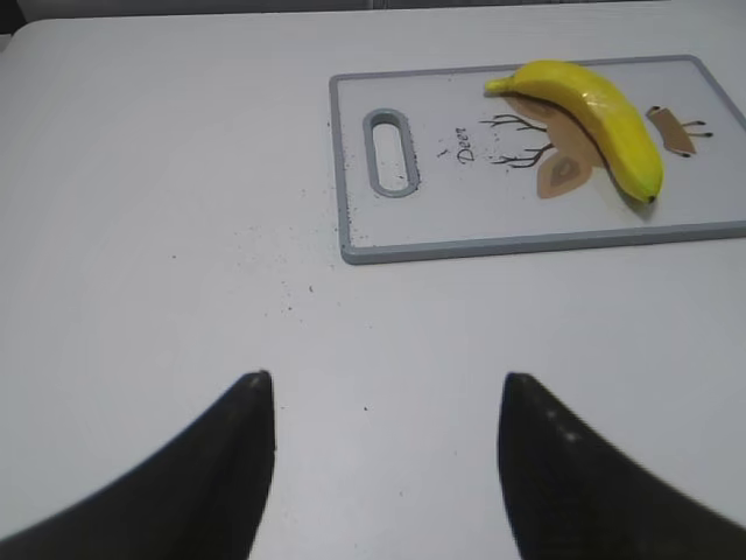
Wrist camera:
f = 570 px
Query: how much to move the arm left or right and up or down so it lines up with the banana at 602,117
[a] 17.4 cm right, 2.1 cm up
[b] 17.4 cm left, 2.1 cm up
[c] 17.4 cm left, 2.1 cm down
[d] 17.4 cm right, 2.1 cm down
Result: a
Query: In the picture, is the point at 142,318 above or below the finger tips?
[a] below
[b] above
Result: b
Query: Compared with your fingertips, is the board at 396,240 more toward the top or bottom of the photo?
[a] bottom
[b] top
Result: b
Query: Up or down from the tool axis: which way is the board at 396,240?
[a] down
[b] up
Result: a
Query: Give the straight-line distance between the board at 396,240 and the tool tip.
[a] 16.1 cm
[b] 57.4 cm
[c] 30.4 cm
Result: c
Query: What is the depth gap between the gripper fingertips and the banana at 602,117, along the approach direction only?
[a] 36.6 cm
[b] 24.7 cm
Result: a
